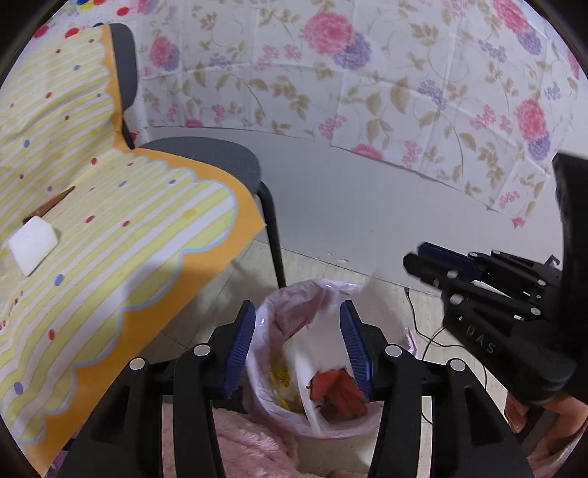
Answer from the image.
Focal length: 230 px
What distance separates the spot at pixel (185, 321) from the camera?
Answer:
around 583 mm
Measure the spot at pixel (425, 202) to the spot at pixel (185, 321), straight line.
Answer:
around 730 mm
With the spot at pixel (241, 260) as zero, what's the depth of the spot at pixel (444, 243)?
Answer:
around -205 mm
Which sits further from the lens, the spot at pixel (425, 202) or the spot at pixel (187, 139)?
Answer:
the spot at pixel (425, 202)
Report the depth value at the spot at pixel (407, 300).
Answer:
around 694 mm
